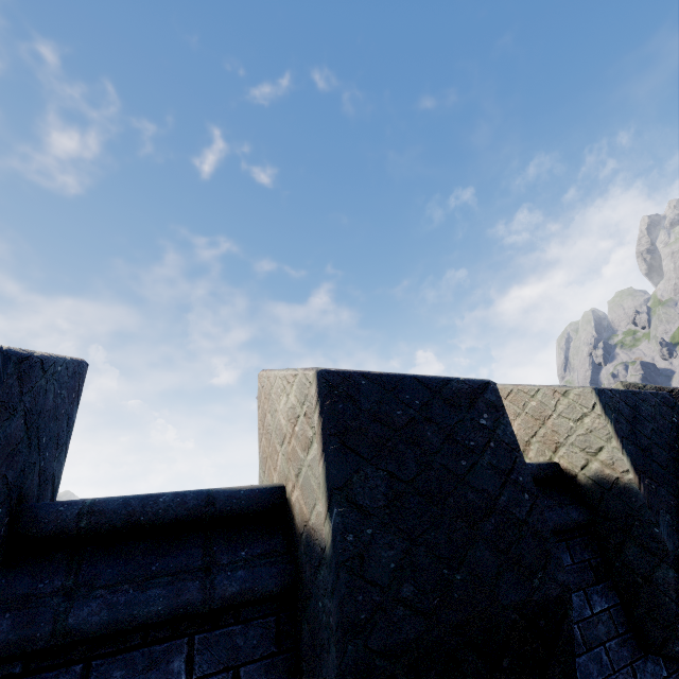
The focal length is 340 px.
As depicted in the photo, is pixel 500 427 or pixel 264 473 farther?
pixel 264 473

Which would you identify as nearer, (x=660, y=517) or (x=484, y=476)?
(x=484, y=476)

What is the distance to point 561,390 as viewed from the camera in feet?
10.0

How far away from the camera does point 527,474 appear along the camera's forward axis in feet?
6.64

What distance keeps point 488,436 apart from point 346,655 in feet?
4.31

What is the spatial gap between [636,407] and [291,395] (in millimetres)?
3016

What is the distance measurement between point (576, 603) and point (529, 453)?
1.18m

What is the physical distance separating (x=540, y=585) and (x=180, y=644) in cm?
170

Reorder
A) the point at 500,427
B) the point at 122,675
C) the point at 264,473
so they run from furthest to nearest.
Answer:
1. the point at 264,473
2. the point at 500,427
3. the point at 122,675

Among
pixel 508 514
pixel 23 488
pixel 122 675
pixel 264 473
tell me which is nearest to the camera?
pixel 122 675

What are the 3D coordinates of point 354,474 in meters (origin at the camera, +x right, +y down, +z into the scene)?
(0.07, 0.62, 1.57)

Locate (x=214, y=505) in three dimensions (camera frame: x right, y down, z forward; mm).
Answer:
(-638, 850, 1738)

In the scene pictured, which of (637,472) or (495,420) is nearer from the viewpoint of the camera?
(495,420)

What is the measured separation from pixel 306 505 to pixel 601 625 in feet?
7.91

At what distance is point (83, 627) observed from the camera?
4.19ft

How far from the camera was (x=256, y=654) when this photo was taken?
4.99 feet

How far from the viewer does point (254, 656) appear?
151cm

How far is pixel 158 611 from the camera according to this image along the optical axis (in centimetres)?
139

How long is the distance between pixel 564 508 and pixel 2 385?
353 centimetres

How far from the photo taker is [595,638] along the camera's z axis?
2.29 metres

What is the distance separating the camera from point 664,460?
2730 mm

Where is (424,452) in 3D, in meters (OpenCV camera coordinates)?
(0.45, 0.60, 1.79)

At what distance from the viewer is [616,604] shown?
250 centimetres
